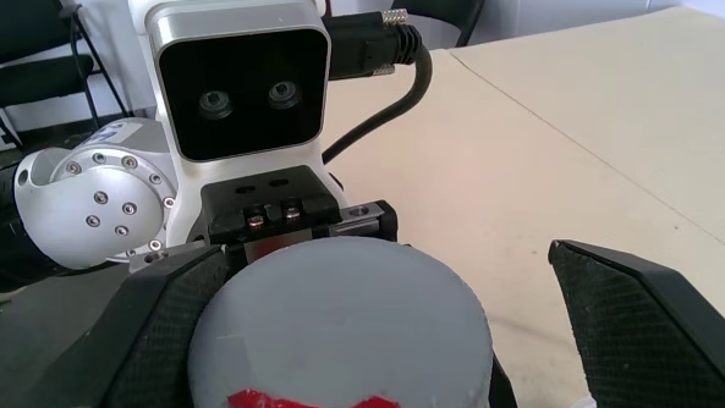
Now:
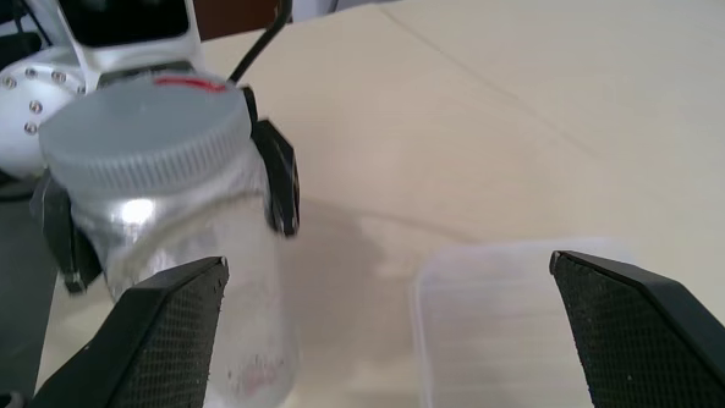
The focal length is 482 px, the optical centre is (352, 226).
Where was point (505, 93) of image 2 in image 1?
[609, 164]
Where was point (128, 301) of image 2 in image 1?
on the gripper
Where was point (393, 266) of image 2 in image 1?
hidden
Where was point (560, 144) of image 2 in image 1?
[688, 235]
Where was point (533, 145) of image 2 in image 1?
[656, 234]
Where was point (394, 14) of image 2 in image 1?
[468, 62]
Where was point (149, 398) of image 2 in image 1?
on the gripper
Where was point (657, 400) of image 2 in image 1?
on the gripper
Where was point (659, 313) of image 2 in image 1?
on the gripper
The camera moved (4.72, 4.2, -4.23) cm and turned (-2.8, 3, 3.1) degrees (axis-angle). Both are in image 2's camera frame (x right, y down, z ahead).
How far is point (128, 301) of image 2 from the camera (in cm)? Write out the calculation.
Same point in image 1: it moves with the camera, so can't triangulate
Estimated depth ≈ 7.3 cm
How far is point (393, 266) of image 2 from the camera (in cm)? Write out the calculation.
Same point in image 1: hidden, so can't triangulate
Estimated depth ≈ 29.3 cm
